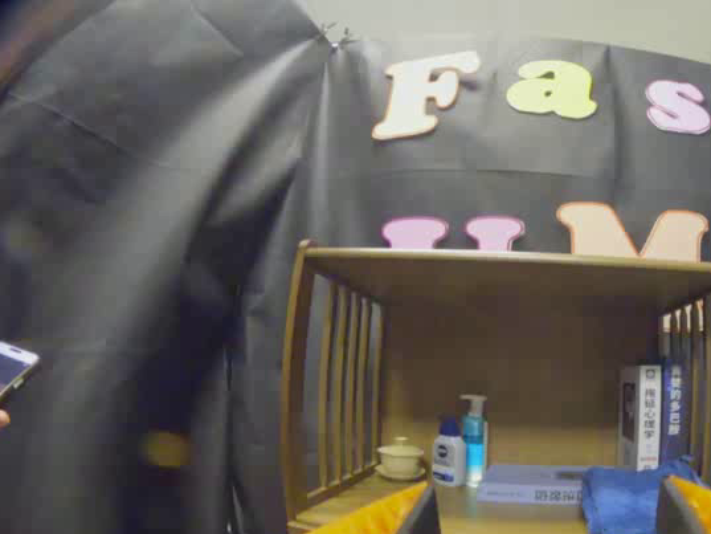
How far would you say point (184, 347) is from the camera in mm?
828

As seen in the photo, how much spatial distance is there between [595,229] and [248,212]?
2.515 feet

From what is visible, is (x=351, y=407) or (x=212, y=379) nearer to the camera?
(x=351, y=407)

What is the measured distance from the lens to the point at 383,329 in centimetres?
84.6

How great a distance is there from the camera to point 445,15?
1.460 metres

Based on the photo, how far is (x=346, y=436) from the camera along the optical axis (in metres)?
0.663

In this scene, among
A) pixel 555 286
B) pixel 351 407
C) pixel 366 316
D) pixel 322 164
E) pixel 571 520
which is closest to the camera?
pixel 571 520

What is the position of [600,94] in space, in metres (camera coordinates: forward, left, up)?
(0.961, -0.592, 0.567)

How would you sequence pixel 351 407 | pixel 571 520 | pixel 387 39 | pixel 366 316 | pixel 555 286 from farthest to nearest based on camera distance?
pixel 387 39 > pixel 366 316 > pixel 351 407 > pixel 555 286 > pixel 571 520

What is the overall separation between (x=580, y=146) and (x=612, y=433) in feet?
2.491

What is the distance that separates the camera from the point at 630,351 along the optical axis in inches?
26.11

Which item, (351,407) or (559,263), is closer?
(559,263)

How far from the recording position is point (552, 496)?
500 mm

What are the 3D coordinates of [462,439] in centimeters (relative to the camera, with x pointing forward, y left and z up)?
(66.4, -16.4, -33.2)

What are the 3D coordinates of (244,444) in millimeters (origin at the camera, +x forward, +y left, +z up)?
(866, 281, -410)

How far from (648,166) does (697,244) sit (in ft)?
0.846

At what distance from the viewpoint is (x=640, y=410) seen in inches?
19.23

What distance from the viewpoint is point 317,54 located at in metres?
1.236

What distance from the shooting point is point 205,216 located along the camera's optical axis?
87.2 cm

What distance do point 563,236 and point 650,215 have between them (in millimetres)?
219

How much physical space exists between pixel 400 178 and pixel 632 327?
64.4cm

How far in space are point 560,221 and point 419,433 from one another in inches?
23.04

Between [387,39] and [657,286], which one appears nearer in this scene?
[657,286]
